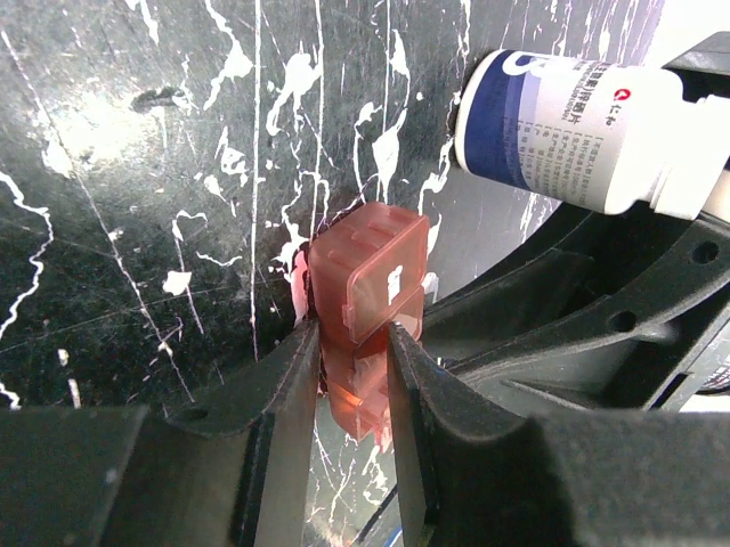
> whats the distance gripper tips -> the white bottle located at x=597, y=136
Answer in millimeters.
101
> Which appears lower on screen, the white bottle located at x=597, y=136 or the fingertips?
the fingertips
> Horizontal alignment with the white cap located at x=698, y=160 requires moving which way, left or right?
right
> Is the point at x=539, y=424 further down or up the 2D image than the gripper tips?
down
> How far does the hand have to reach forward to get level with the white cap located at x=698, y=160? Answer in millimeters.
32
